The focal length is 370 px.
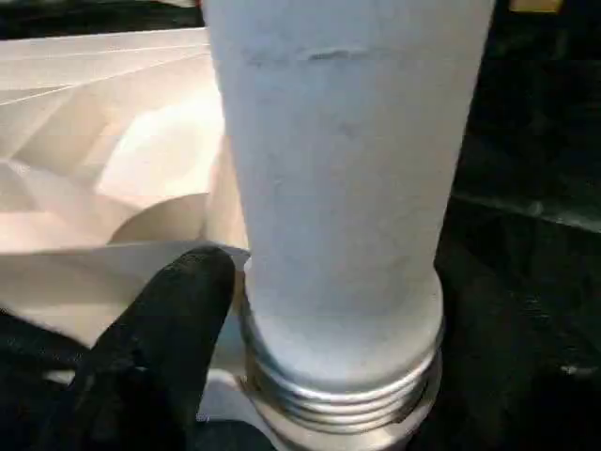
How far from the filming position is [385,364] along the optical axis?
0.070 m

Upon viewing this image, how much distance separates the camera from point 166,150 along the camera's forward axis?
0.291 m

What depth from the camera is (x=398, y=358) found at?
0.231 ft

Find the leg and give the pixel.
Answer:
[347,188]
